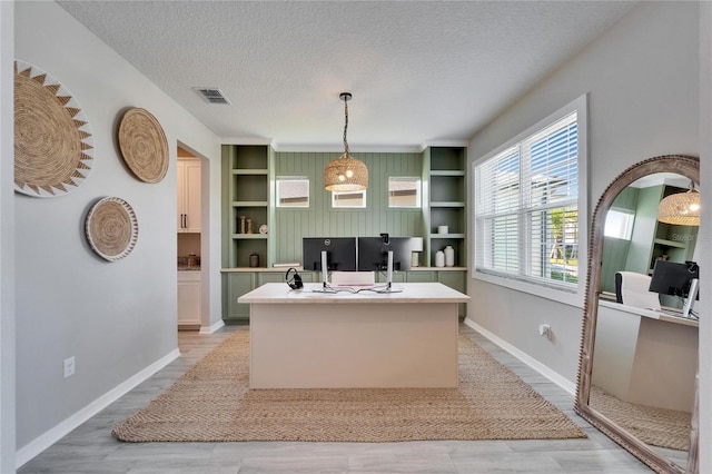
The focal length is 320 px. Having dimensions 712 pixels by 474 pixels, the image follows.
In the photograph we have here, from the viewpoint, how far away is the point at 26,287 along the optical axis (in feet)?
6.02

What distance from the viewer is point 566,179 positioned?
2.73 meters

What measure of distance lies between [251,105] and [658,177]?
3534 millimetres

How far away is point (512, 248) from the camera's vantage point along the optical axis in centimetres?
366

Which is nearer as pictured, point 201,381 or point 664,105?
point 664,105

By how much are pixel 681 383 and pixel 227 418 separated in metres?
2.68

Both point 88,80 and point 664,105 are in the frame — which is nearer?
point 664,105

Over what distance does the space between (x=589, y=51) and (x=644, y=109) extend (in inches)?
29.3

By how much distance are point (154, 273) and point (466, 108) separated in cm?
368

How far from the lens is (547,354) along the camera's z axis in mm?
2930

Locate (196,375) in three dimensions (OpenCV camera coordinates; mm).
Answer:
(-1460, 1266, 2951)

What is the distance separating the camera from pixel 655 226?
1891 mm

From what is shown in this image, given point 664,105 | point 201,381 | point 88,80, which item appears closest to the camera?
point 664,105

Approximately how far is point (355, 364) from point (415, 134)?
3217 millimetres

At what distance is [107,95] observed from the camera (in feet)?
8.17

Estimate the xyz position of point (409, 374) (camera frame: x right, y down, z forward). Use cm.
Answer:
(45, 114, 268)

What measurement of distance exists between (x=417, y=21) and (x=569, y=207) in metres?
1.91

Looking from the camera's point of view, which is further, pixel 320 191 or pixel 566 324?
pixel 320 191

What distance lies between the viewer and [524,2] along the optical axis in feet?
6.66

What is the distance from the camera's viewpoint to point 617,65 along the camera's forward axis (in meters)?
2.20

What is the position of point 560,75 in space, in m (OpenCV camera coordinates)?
(1.75, -1.39, 2.77)

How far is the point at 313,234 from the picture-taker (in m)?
5.23

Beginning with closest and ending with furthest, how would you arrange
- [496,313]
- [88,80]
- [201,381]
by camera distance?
[88,80], [201,381], [496,313]
